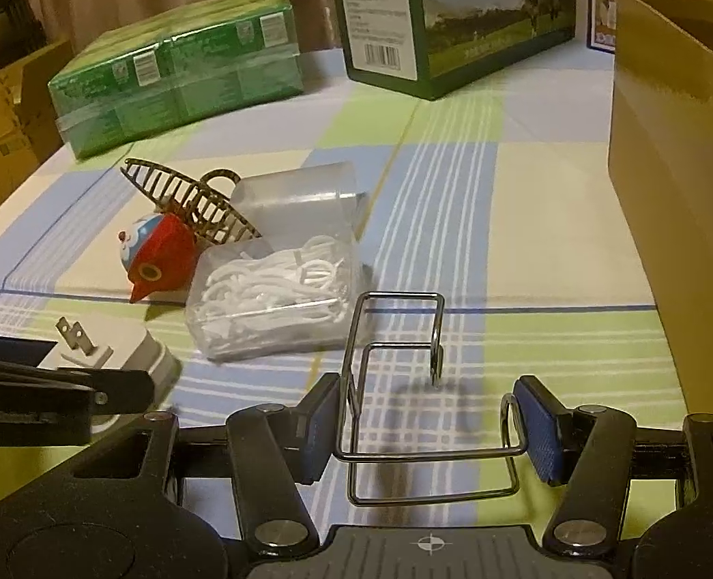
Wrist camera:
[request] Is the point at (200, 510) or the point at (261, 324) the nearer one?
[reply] the point at (200, 510)
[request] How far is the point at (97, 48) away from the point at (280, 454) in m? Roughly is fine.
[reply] 0.57 m
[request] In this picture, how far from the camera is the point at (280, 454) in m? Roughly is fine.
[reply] 0.08 m
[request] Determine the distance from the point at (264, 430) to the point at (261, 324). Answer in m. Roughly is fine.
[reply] 0.14 m
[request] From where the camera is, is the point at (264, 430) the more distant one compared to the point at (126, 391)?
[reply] no
